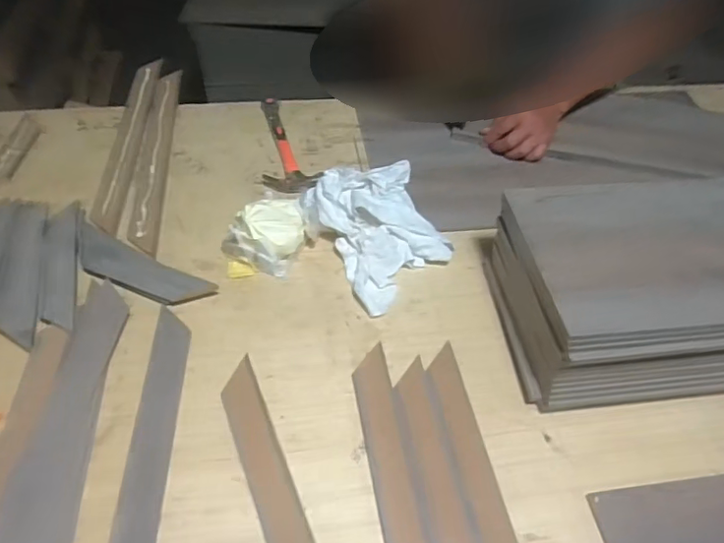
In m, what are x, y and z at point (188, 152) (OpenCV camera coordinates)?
(-0.312, -0.213, 1.008)

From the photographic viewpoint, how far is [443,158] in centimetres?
109.6

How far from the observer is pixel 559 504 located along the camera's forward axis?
0.620 m

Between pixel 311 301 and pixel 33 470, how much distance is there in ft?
1.249

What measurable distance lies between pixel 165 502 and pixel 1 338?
318 millimetres

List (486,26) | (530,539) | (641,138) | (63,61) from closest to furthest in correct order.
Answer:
1. (530,539)
2. (486,26)
3. (641,138)
4. (63,61)

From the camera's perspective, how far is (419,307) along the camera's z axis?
2.607 ft

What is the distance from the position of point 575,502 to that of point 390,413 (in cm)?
22.8

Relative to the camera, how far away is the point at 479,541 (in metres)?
0.583

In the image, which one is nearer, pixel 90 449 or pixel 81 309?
pixel 90 449

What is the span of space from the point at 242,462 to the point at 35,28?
173.0cm

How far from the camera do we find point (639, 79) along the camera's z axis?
189.1 centimetres

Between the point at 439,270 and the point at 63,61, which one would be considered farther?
the point at 63,61

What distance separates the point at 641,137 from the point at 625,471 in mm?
684

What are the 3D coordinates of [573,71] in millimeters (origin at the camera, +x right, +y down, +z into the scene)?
(385, -364, 1013)

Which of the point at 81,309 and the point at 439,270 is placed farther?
the point at 439,270

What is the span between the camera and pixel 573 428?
0.675 meters

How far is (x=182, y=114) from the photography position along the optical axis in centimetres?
108.7

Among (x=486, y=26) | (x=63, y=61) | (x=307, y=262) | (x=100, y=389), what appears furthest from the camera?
(x=63, y=61)

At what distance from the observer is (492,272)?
2.693 feet

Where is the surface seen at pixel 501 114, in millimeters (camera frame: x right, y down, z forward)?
(259, -291, 1036)

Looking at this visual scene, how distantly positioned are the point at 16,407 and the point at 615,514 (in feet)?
2.239

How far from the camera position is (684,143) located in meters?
1.040
